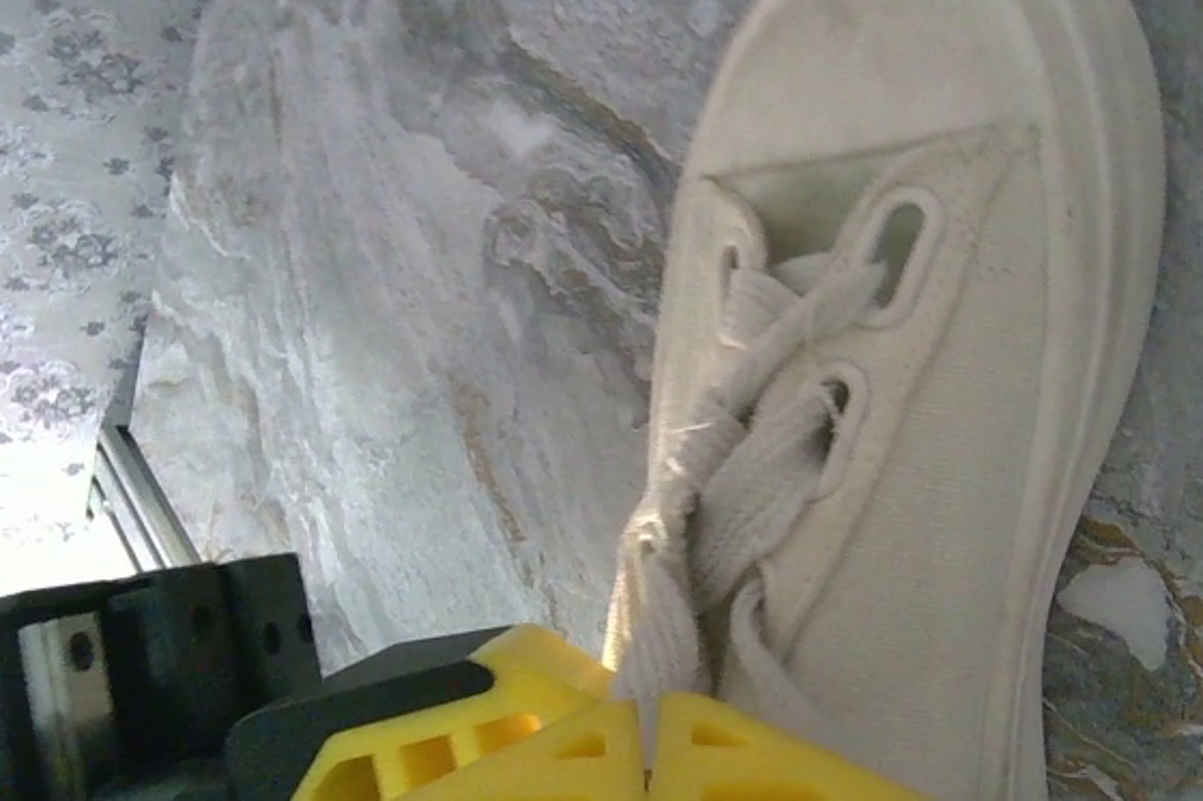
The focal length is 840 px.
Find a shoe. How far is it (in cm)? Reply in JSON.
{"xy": [918, 220], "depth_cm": 13.8}
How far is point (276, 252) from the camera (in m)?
0.41
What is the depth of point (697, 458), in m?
0.15
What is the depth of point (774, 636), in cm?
13.5
